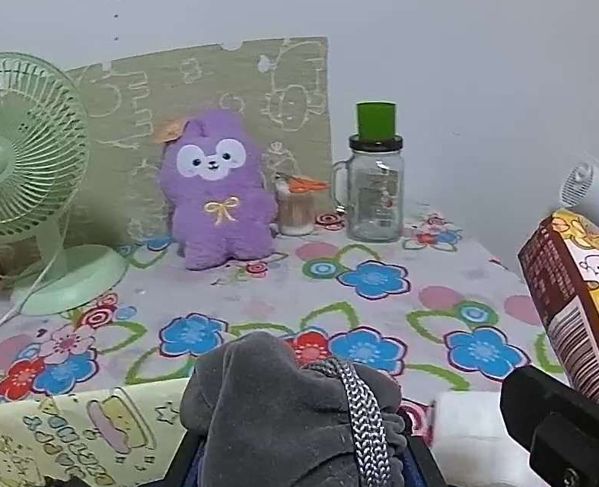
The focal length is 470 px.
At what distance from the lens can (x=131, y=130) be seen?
66.7 centimetres

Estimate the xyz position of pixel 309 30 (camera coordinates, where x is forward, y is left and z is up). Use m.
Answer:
(0.668, -0.015, 0.330)

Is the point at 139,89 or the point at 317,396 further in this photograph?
the point at 139,89

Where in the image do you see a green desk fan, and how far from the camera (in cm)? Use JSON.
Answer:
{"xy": [2, 156], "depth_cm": 41.6}

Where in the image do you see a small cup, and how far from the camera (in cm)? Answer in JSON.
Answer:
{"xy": [295, 210], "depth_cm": 68.0}

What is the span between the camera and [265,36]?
658 mm

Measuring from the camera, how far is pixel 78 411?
0.796 feet

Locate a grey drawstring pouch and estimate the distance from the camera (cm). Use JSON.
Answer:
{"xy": [287, 438], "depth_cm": 9.5}

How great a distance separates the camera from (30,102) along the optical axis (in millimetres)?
423

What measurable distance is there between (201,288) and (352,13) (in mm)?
476

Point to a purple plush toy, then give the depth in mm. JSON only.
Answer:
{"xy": [215, 197], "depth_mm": 603}

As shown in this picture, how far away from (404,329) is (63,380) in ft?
1.148

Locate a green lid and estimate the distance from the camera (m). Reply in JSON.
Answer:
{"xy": [375, 122], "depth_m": 0.603}

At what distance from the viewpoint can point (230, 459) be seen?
8.9 centimetres

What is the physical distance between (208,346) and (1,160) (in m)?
0.299

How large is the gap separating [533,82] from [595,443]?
86.6 centimetres

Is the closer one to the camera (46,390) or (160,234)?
(46,390)

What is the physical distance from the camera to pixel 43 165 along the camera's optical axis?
0.449 metres

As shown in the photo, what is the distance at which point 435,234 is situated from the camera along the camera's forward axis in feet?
2.203

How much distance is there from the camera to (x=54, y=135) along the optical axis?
448 mm

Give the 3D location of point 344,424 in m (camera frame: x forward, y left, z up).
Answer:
(0.100, -0.010, -0.041)

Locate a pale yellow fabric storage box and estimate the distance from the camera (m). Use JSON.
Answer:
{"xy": [6, 461], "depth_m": 0.241}

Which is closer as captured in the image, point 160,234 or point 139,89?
point 139,89
